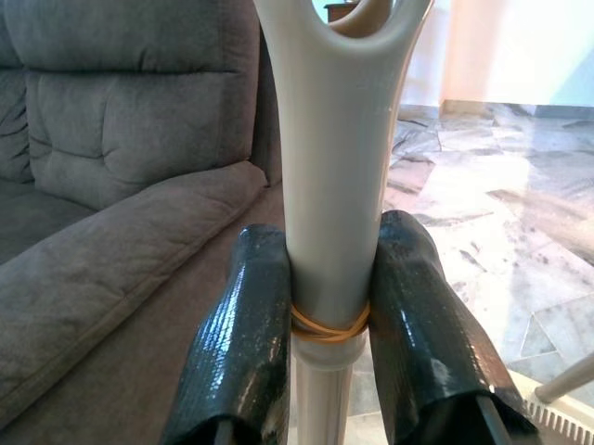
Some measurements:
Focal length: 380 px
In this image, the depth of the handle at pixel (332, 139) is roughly 65 millimetres.
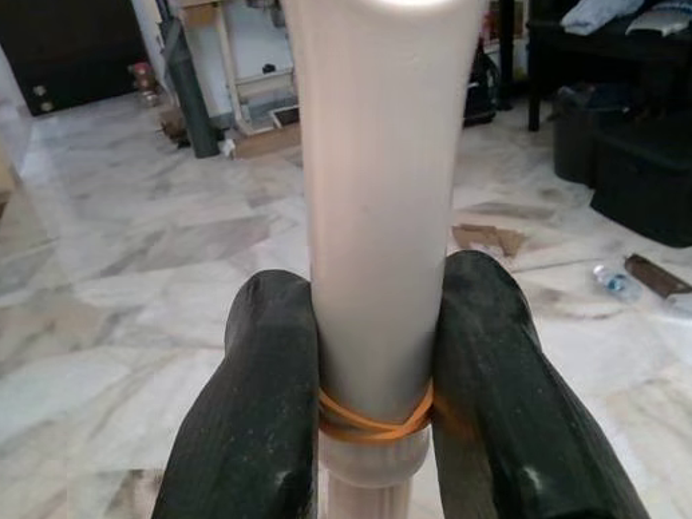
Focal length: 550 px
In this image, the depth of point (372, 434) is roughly 88 millimetres.
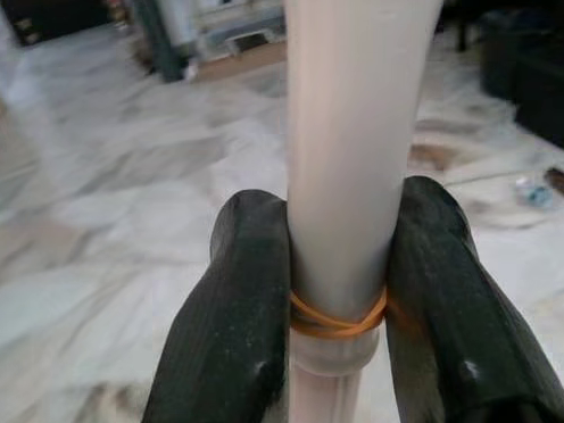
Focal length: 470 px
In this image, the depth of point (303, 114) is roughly 70 millimetres.
